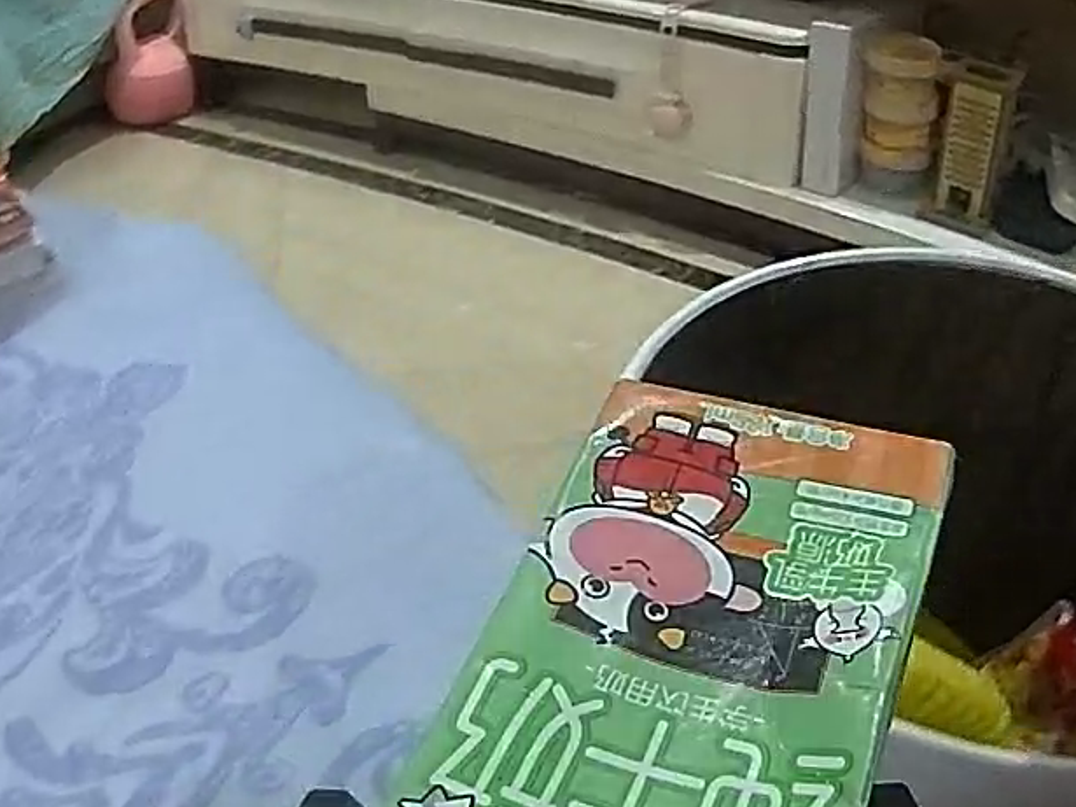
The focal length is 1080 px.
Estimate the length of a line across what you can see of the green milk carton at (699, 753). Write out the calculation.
True size ≈ 4.5 cm
Opposite edges: (449, 696), (867, 792)
Size in the image = √((867 − 449)² + (792 − 696)²) = 429 px
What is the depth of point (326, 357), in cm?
32.8
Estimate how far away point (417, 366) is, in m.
1.218
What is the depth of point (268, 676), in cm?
23.1
